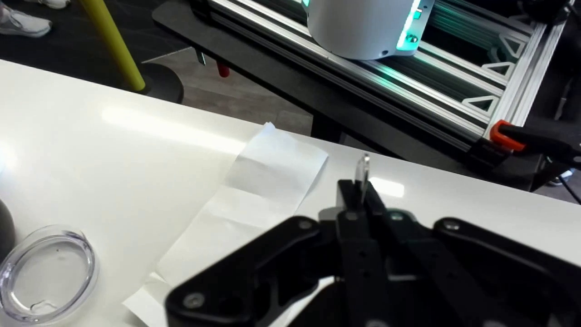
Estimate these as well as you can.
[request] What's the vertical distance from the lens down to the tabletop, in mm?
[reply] The camera is 315 millimeters above the tabletop.
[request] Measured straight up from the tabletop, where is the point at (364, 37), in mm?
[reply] Measured up from the tabletop, the point at (364, 37) is at 28 millimeters.
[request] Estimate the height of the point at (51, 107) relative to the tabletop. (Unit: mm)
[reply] Measured up from the tabletop, the point at (51, 107) is at 0 millimeters.
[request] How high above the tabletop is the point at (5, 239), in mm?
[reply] Relative to the tabletop, the height of the point at (5, 239) is 23 millimeters.
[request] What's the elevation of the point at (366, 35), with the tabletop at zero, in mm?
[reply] The point at (366, 35) is 31 millimeters above the tabletop.
